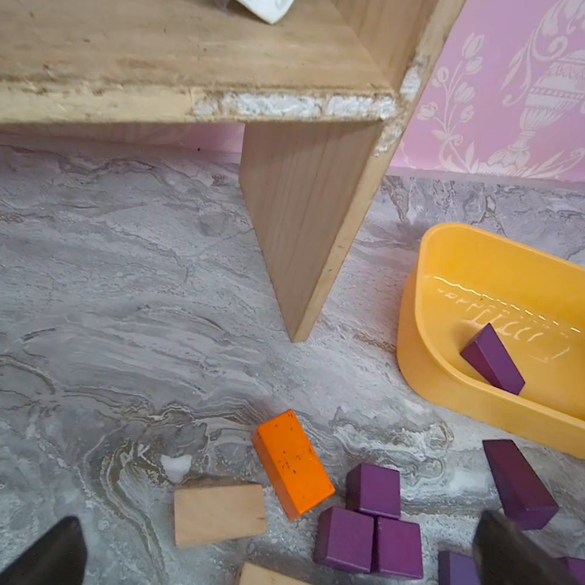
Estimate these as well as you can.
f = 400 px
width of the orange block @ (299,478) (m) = 0.035
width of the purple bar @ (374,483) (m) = 0.035
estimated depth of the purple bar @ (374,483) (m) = 0.271
